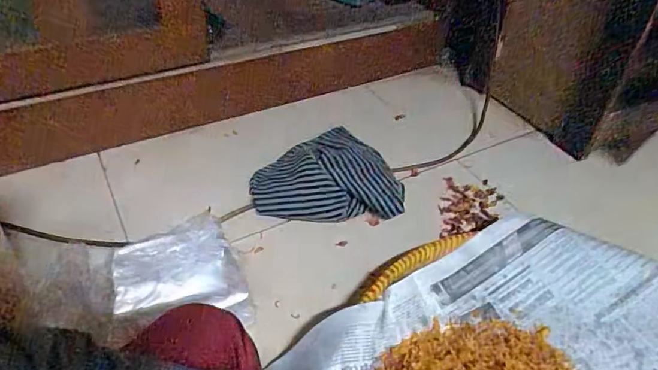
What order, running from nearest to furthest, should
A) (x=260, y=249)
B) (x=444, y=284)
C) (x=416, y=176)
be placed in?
(x=444, y=284) < (x=260, y=249) < (x=416, y=176)

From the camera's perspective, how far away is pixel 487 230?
639 millimetres

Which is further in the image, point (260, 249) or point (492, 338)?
point (260, 249)

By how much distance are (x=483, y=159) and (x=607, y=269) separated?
33.0cm

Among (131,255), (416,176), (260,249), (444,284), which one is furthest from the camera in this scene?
(416,176)

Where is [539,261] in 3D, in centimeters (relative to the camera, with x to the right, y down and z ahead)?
(28.3, 10.4, 62.2)

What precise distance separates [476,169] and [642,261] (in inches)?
13.37

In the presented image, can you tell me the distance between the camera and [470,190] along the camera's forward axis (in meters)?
0.789

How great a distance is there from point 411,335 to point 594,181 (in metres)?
0.565

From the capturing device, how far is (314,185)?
72.9 cm

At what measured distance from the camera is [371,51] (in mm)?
627

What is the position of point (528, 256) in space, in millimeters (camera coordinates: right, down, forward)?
(271, 97, 626)

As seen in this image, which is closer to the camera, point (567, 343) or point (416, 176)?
point (567, 343)

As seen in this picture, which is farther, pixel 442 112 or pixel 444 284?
pixel 442 112

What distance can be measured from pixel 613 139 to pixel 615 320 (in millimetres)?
405

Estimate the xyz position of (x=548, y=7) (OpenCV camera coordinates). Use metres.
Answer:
(0.323, -0.261, 0.680)

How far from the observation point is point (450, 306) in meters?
0.595

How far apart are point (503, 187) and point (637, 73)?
29.6cm

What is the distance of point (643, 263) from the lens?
0.605 metres

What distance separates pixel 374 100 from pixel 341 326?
50.9 cm

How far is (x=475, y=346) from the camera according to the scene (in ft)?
1.786

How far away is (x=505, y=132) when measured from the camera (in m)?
0.878

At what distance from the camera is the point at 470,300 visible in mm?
604
